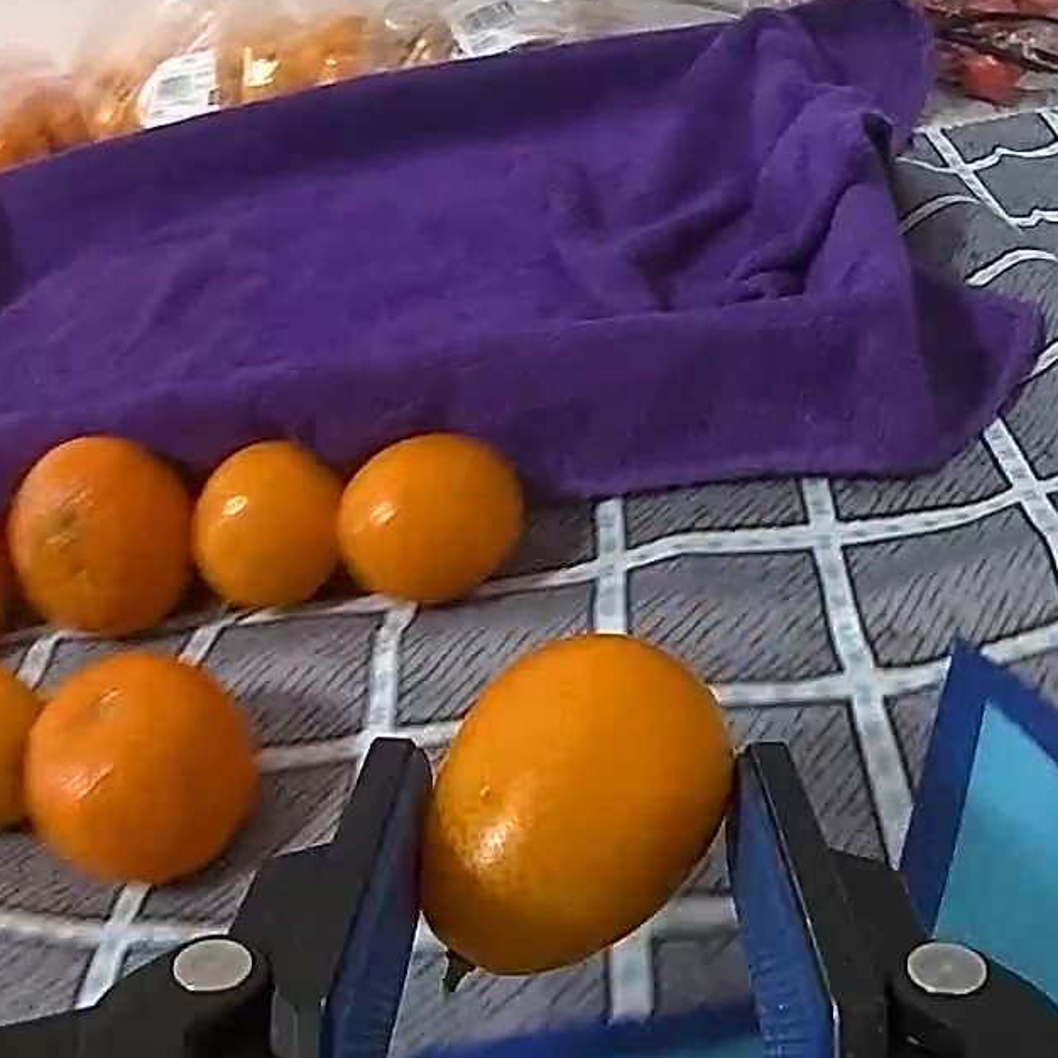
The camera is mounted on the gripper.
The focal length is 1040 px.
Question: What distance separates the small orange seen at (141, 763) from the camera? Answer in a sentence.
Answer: The small orange seen at (141, 763) sits 15.0 centimetres from the camera.

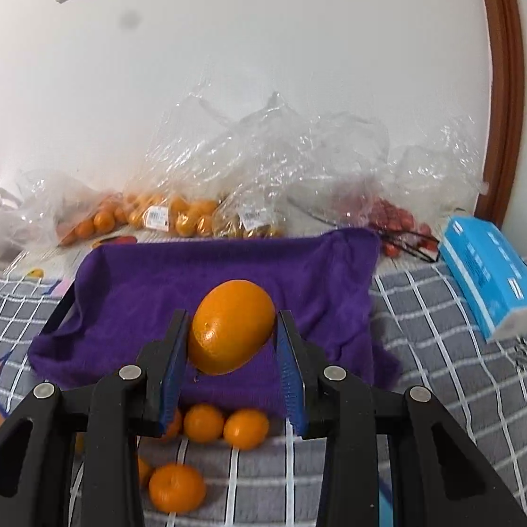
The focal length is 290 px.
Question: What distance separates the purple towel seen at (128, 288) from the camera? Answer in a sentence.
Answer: The purple towel seen at (128, 288) sits 36.1 centimetres from the camera.

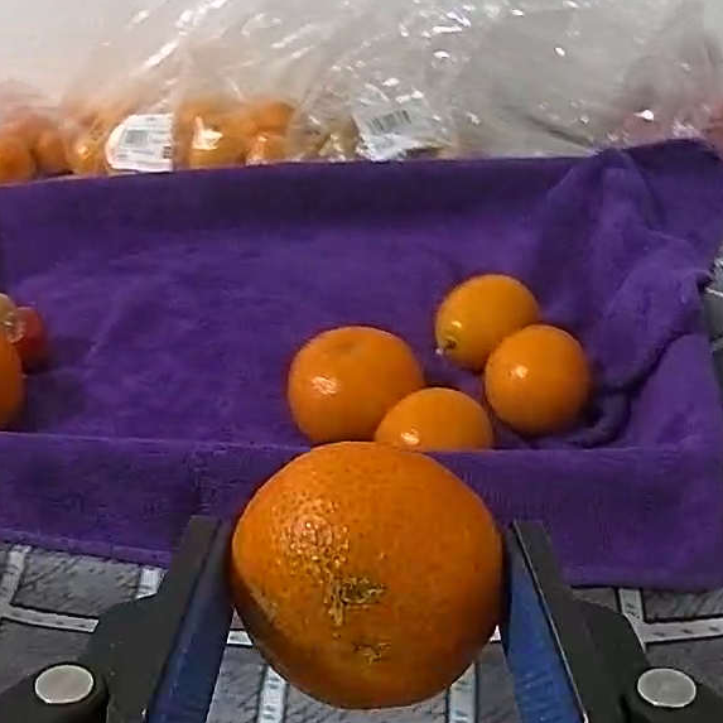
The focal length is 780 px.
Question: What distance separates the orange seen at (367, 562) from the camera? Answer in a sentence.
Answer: The orange seen at (367, 562) sits 10.1 centimetres from the camera.

